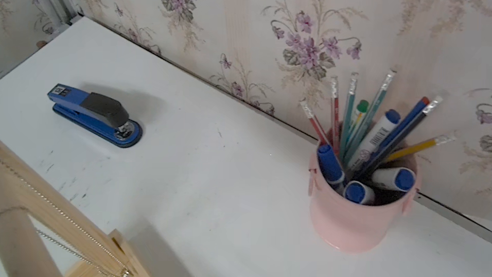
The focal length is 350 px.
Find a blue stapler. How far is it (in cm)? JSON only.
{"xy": [94, 110], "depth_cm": 46.4}
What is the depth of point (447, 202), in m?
0.43
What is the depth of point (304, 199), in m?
0.43
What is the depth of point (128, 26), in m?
0.62
